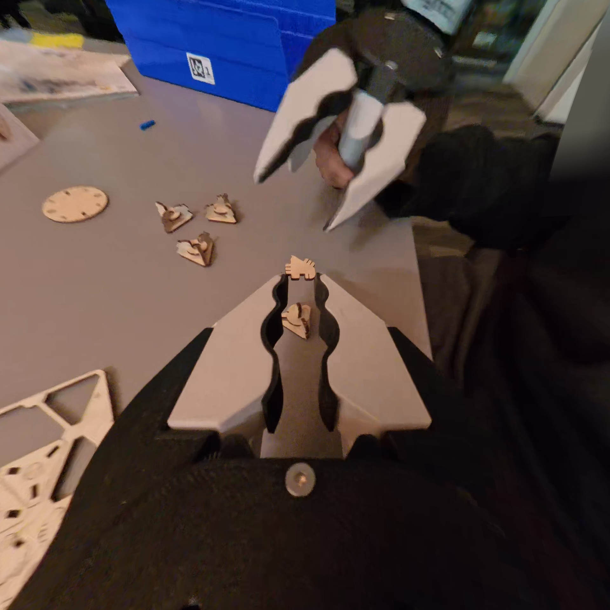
Q: Can you estimate how far the triangular wooden assembly at pixel [297, 319] is from the small notched wooden cutout at pixel [299, 268]?
A: They're about 2.6 inches apart.
Q: Find the depth of the grey counter at pixel [99, 297].
A: The camera is 7.8 inches from the grey counter at pixel [99, 297].
Q: Estimate the real-world distance between the grey counter at pixel [99, 297] and the point at [168, 434].
A: Estimated: 7.5 inches.
Q: I'm wondering how far the point at [16, 104] is from the point at [260, 1].
A: 16.5 inches or so.
Q: Estimate depth: the small notched wooden cutout at pixel [299, 268].
A: Roughly 5.5 inches from the viewpoint.
Q: Answer this for the image: the point at [16, 104] closer to the camera than the point at [593, 349]? (Y/N)
A: N.
Q: What depth does the camera see the point at [168, 434] at?
A: The point at [168, 434] sits about 2.4 inches away.
Q: Of the triangular wooden assembly at pixel [297, 319] and the point at [389, 220], which lies nearer to the camera?
A: Closer: the triangular wooden assembly at pixel [297, 319]
